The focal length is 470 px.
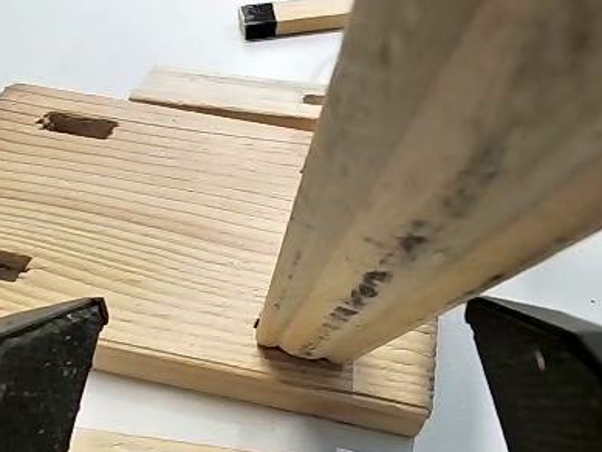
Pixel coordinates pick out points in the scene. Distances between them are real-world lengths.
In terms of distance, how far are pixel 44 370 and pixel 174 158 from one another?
0.494 feet

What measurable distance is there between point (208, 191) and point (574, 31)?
170 mm

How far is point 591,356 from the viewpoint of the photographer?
6.4 cm

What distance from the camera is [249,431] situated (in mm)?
163

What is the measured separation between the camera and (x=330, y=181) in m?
0.074

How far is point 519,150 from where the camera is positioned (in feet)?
0.182

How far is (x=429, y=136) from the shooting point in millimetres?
60

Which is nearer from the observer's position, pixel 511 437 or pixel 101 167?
pixel 511 437

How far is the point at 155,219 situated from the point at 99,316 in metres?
0.101

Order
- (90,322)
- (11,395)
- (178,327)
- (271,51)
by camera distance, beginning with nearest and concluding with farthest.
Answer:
(11,395), (90,322), (178,327), (271,51)

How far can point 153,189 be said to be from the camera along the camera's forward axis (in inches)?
7.81

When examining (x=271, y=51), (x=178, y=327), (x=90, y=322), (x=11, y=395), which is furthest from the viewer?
(x=271, y=51)

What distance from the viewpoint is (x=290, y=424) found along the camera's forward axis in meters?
0.166

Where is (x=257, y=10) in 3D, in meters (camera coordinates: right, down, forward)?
(-0.029, -0.138, 0.319)

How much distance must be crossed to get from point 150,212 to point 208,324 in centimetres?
5.6

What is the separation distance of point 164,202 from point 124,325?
0.058 meters

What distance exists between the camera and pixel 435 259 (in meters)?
0.078

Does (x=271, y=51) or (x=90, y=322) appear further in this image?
(x=271, y=51)

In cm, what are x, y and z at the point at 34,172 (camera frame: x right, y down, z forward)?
(-11.4, -2.3, 19.8)

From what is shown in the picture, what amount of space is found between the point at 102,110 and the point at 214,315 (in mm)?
122

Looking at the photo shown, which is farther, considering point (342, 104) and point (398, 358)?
point (398, 358)

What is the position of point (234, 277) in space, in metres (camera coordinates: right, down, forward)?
(-0.026, 0.020, 0.177)

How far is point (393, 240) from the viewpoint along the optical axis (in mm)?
77
